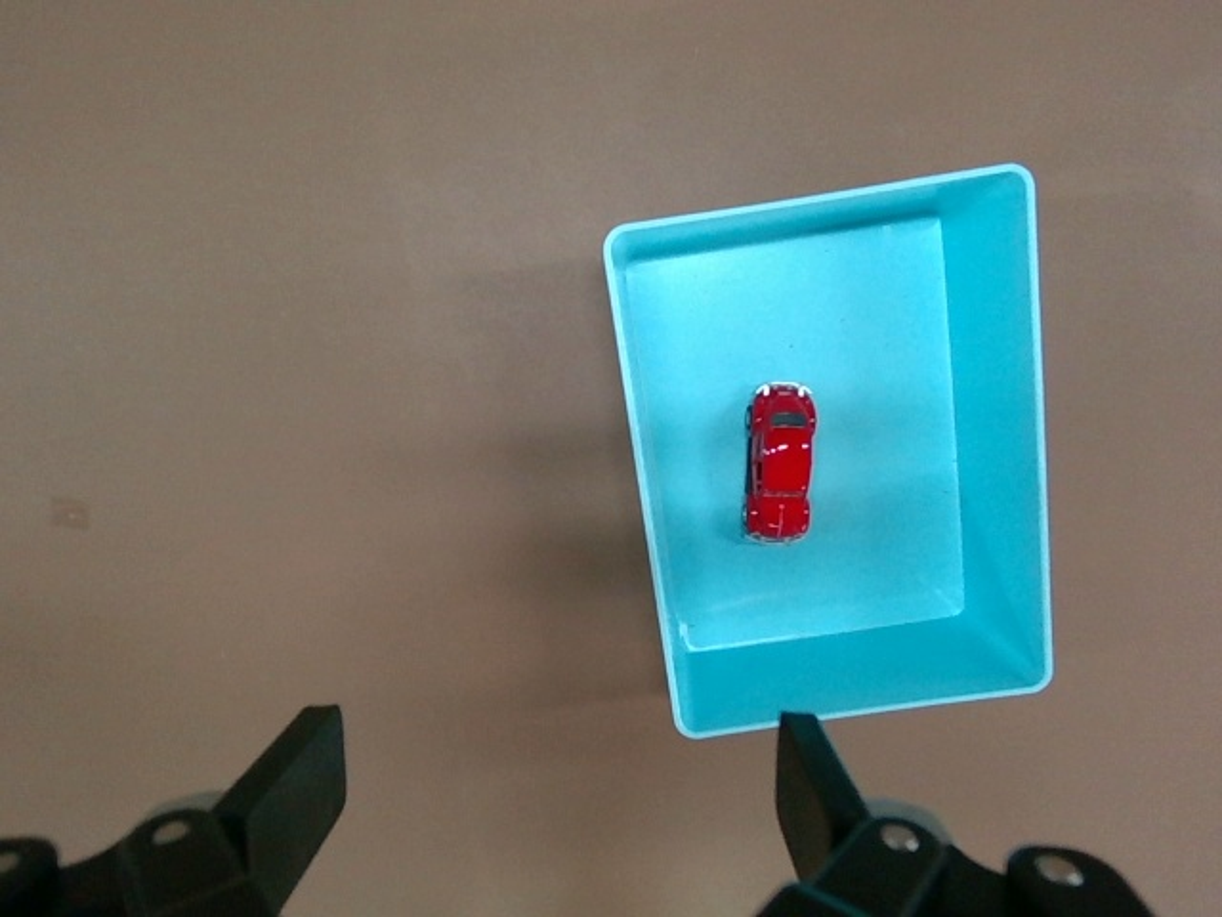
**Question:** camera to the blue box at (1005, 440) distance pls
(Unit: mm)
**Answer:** 466

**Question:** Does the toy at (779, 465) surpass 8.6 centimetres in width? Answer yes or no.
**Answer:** No.

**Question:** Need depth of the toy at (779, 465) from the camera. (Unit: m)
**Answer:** 0.500

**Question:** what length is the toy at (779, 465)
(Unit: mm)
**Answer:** 110

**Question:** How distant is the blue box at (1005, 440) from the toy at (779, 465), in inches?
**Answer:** 5.6

